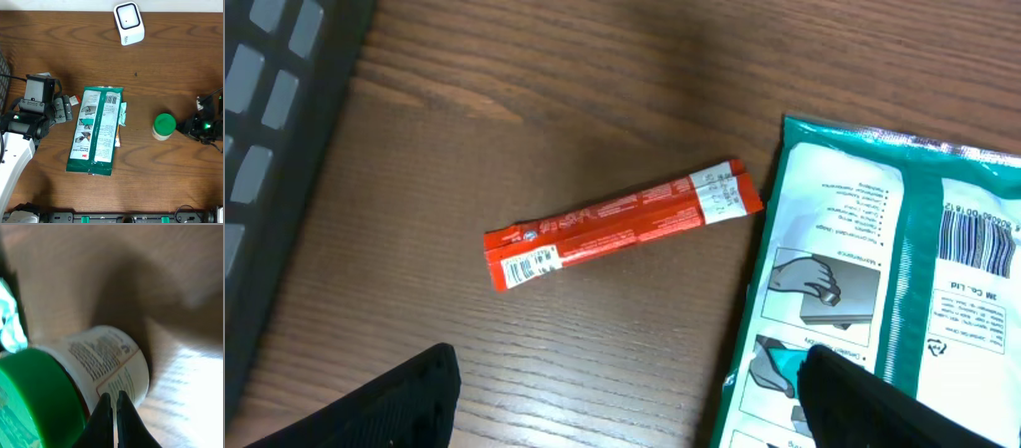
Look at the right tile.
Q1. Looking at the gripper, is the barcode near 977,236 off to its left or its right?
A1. That's right.

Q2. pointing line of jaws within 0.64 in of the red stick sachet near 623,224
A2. Nope

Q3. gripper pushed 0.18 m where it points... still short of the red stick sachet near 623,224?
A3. Nope

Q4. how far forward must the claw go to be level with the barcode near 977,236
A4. Looks like 110 mm.

